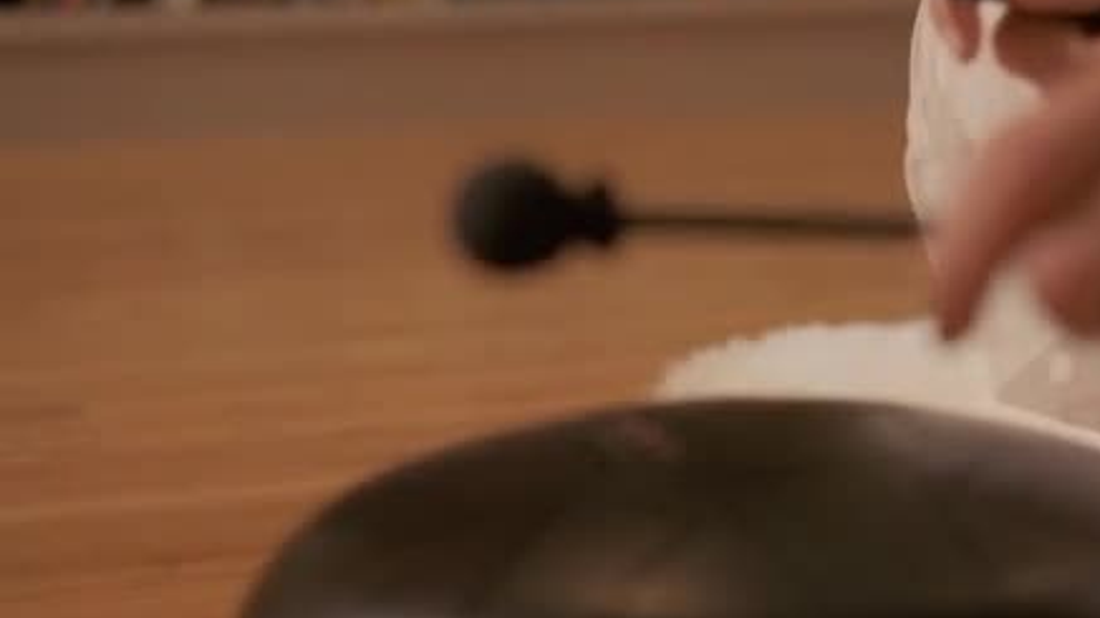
Prompt: What distance is the spot at pixel (551, 465) from the camera at?
Response: 0.757 metres.

Prompt: please estimate depth for the mallet with black ball tip at (596, 215)
Response: The mallet with black ball tip at (596, 215) sits about 0.703 metres away.

Prompt: please estimate depth for the spot at pixel (957, 283)
Response: About 0.621 metres from the camera.

Prompt: is the camera less than 0.91 metres away from the spot at pixel (970, 281)
Response: yep

